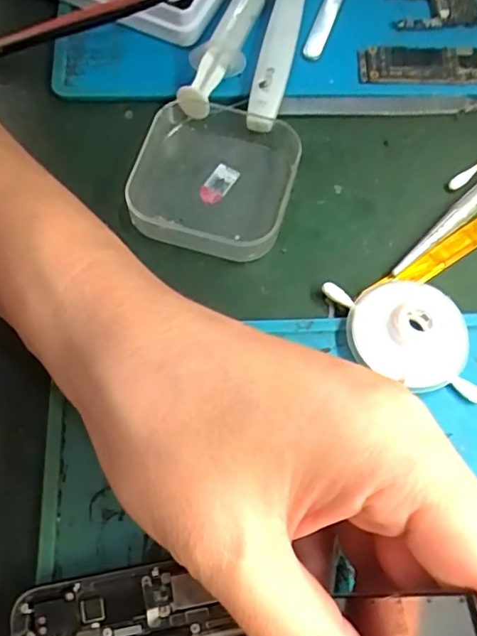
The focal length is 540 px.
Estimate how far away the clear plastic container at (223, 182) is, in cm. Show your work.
Edge pixels: (136, 158), (289, 200)
Actual span ≈ 6.5 cm
Apparent span = √((289 - 136)² + (200 - 158)²) = 159 px
Depth = focal length · actual span / apparent span = 540 · 6.5 / 159 = 22.1 cm
